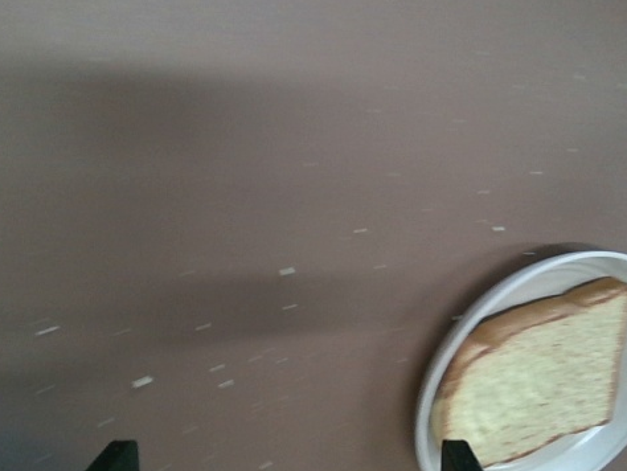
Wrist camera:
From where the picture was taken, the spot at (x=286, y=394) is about 0.297 m away.
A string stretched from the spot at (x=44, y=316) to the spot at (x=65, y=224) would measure 0.047 m.
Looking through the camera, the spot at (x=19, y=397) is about 0.250 m away.
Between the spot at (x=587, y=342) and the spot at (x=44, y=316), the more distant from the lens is the spot at (x=587, y=342).
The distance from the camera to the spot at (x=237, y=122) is 0.241 m.
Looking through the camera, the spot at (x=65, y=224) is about 0.232 m away.
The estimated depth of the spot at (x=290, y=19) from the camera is 0.233 m.
